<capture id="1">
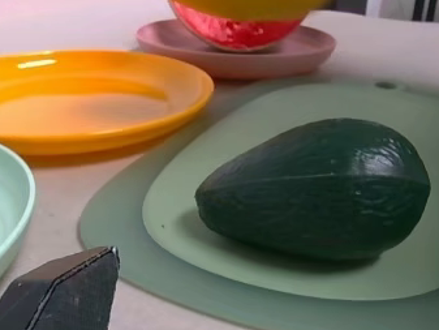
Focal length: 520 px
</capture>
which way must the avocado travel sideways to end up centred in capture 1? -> left
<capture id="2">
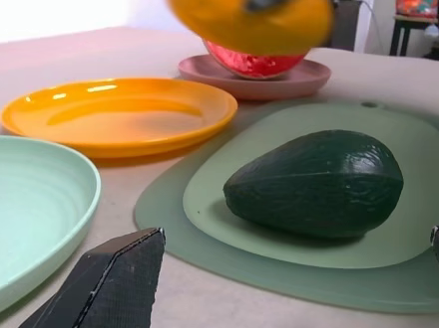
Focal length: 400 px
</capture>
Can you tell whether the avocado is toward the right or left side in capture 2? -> right
